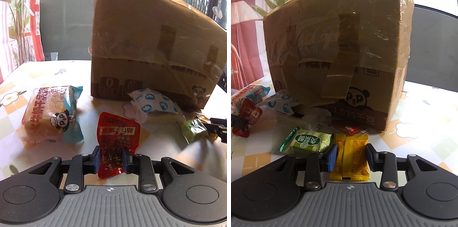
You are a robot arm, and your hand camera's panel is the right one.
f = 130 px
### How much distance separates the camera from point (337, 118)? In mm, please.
That's 225 mm.

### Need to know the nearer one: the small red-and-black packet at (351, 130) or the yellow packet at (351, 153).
Going with the yellow packet.

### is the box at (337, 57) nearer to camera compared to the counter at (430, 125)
yes

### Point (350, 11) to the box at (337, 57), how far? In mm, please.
Looks like 63 mm.

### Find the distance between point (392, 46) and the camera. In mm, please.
122 mm, roughly.

